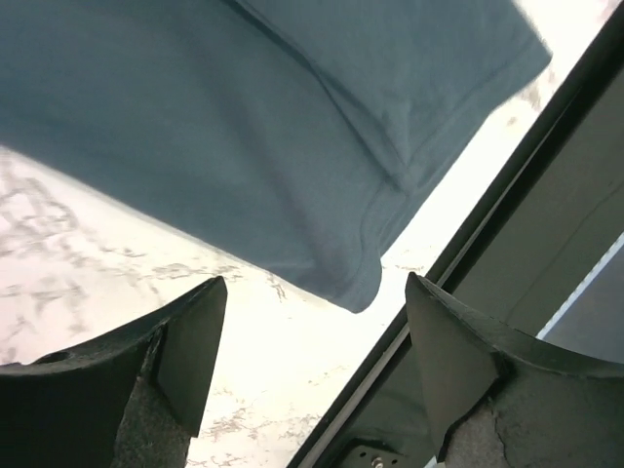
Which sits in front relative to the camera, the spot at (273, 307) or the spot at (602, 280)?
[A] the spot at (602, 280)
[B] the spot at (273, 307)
B
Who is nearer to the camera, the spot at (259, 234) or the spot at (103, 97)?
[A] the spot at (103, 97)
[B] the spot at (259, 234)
A
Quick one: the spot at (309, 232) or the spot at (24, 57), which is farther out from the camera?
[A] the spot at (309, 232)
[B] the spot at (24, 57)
A
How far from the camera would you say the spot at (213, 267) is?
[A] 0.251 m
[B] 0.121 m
A
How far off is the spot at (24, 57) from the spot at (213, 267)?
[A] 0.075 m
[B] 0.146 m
B
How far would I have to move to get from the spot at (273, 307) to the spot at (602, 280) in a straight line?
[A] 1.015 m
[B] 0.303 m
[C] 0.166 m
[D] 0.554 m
B
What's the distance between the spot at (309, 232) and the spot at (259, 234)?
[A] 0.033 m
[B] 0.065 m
A
